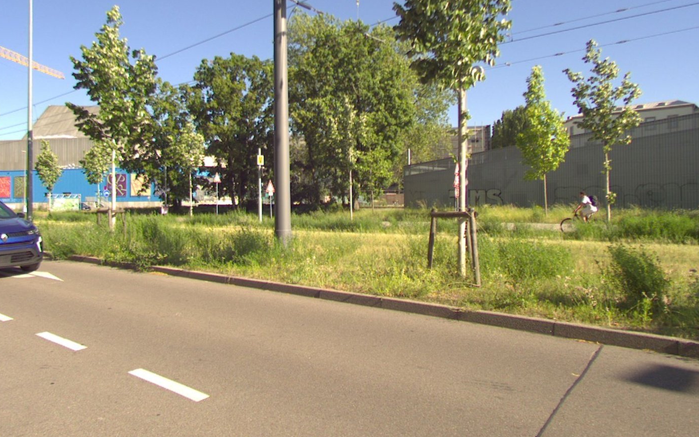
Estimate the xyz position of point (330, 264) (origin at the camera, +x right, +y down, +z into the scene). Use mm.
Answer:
(-388, 855, 9695)

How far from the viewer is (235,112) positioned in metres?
45.9

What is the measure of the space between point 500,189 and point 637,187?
347 inches

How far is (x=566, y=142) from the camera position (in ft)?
99.0

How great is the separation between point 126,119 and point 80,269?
4.45m

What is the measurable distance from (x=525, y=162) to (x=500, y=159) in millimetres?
1903

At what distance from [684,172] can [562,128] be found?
8.41 m

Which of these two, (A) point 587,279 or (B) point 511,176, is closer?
(A) point 587,279

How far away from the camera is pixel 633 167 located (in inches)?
1337

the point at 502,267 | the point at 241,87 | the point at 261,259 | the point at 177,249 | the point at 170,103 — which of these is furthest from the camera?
the point at 170,103

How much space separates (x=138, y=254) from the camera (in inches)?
434

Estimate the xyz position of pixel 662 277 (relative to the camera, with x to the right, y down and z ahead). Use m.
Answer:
(3.31, 0.60, 5.74)

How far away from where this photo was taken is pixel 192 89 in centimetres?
5028

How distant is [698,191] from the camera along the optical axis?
32.0m

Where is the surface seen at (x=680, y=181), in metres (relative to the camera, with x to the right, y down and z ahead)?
(19.94, -2.23, 32.55)

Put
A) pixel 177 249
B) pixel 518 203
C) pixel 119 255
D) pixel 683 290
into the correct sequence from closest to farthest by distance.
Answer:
pixel 683 290
pixel 119 255
pixel 177 249
pixel 518 203

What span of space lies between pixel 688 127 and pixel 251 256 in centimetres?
3246

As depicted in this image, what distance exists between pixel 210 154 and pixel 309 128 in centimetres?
1008

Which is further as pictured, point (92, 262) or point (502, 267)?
point (92, 262)

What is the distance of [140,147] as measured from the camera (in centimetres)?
4991

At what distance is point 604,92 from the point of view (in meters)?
16.0

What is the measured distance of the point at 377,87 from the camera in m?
41.8
